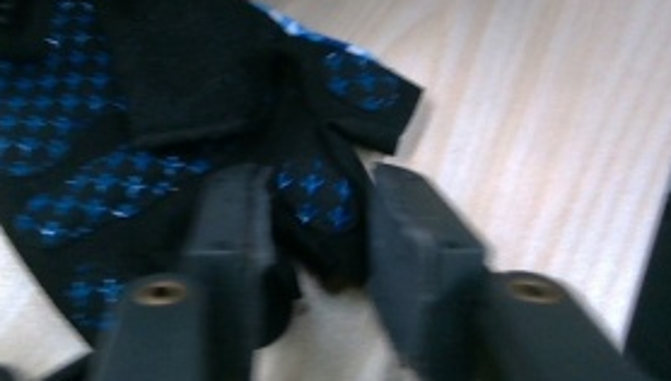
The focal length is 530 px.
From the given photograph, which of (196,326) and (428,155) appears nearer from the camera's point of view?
(196,326)

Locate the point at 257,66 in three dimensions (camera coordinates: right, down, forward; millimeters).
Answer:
(-19, -30, 123)

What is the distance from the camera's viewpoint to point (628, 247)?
117 millimetres

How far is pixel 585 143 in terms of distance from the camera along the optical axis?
0.418 feet

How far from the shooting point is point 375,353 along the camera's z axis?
10.6 centimetres

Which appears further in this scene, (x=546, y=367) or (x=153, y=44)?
(x=153, y=44)

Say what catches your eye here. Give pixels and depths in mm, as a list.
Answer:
- black glove [322,198]: 95 mm

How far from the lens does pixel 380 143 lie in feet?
0.394

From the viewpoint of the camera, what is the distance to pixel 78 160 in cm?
9.7

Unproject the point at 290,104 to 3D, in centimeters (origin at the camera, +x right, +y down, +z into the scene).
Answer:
(-1.1, -2.0, 12.2)

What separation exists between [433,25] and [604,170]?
55 millimetres

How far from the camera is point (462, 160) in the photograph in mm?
125

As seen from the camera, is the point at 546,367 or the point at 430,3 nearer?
the point at 546,367

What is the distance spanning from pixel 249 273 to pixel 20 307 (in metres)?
0.070

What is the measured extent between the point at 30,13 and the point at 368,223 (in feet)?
0.255

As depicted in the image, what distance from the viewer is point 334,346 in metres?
0.107

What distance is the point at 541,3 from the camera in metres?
0.145
